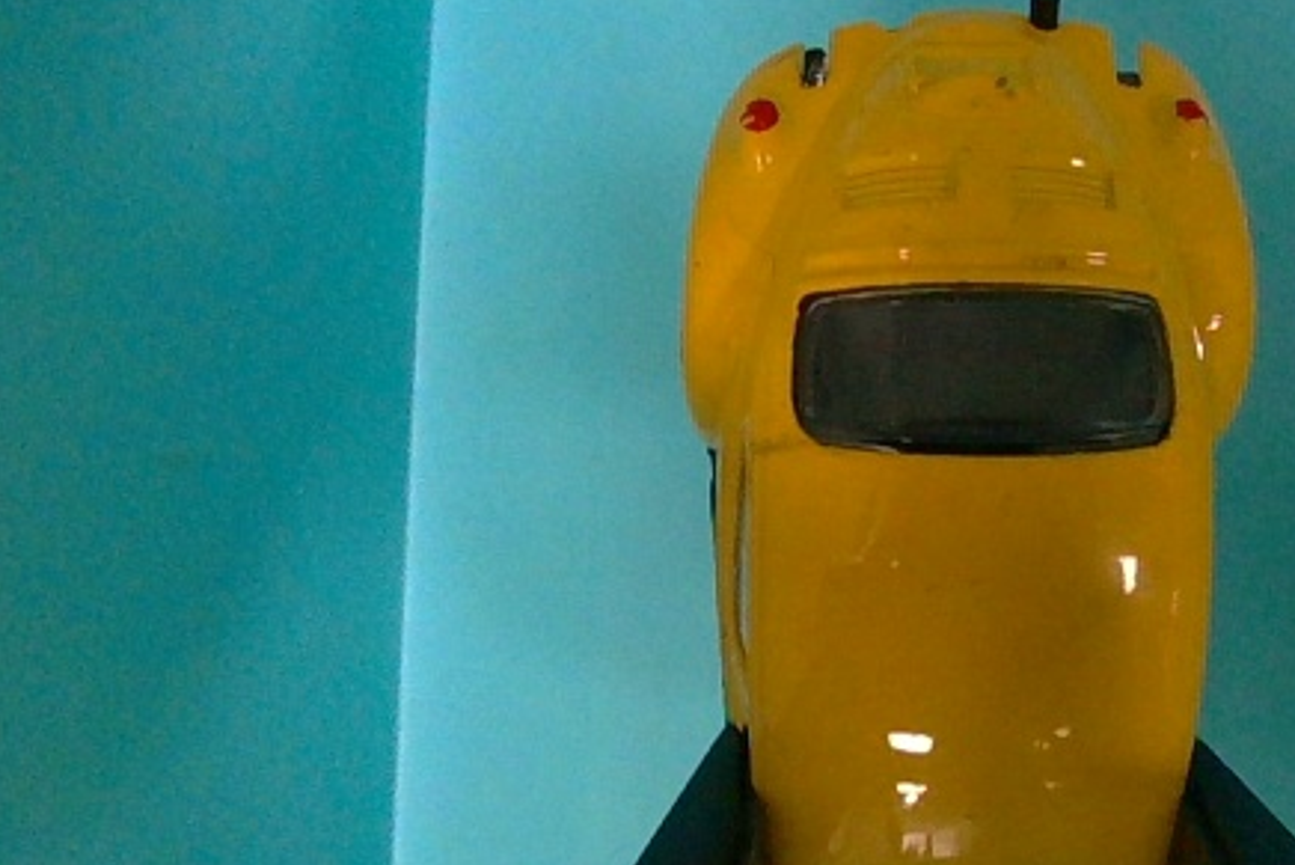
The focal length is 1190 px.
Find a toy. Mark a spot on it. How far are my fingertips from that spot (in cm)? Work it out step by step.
Where the fingertips would meet: pixel (931, 737), depth ≈ 10.2 cm
Toy: pixel (969, 307), depth ≈ 8.1 cm
Ahead = object depth − fingertip depth = 8.1 − 10.2 = -2.1 cm
Right of the fingertips ≈ 0.1 cm
Down from the fingertips ≈ -3.4 cm
Distance = √(ahead² + right² + down²) = √((-2.1)² + 0.1² + (-3.4)²) = 4.0 cm
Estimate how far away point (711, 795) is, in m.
0.08
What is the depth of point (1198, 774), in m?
0.09
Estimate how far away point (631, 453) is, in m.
0.18
